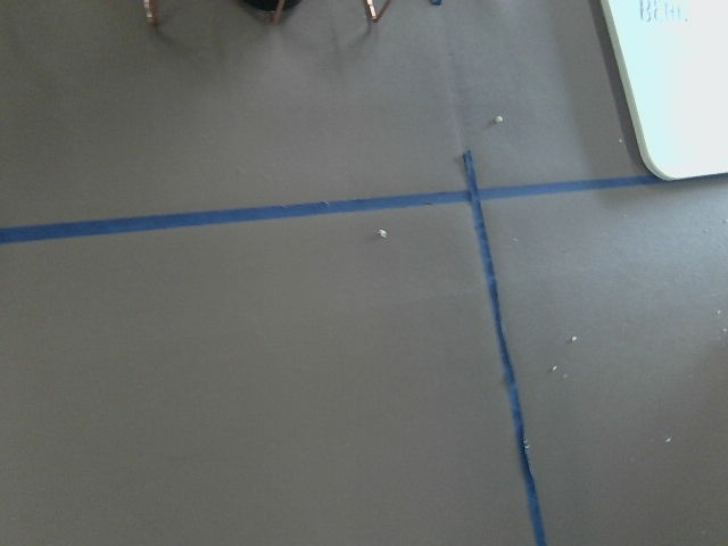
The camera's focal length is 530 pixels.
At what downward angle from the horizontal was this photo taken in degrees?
Roughly 66 deg.
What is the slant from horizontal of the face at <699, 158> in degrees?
Roughly 3 deg.
